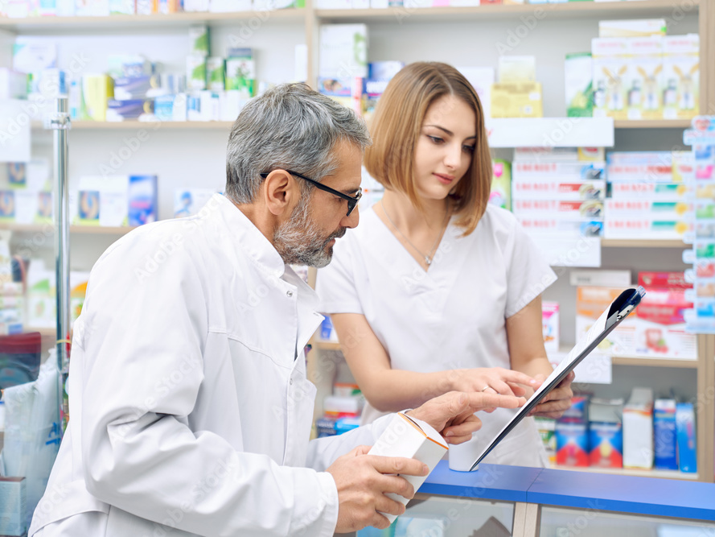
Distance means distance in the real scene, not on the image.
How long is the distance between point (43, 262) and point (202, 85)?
4.02 feet

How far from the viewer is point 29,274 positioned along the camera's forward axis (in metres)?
3.40

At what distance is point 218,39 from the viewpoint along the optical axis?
3.50 m

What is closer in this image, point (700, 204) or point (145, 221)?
point (700, 204)

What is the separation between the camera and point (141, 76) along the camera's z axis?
330 centimetres

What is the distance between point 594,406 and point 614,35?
5.21ft

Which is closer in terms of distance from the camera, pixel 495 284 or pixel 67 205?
pixel 67 205

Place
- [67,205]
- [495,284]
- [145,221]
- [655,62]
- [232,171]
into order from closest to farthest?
[232,171] → [67,205] → [495,284] → [655,62] → [145,221]

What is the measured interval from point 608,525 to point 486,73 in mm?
2183

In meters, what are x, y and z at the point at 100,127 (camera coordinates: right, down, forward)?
(-1.26, -0.69, 3.34)

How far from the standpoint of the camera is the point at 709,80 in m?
2.74

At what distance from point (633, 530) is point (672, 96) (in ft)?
7.01

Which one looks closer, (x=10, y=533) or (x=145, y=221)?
(x=10, y=533)

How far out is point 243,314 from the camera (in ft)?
3.63

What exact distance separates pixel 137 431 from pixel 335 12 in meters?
2.60

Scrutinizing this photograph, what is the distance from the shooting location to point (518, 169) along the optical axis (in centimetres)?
295

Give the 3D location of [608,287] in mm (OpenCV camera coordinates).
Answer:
(1087, 80, 2950)

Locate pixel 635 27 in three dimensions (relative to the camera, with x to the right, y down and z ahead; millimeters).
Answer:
(1147, -991, 2805)

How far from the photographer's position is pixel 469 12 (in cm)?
304

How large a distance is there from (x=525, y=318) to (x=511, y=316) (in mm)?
37

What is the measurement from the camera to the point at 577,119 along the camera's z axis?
283 centimetres

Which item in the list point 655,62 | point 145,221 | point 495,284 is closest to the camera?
point 495,284

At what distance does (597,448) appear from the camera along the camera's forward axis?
2.96 m
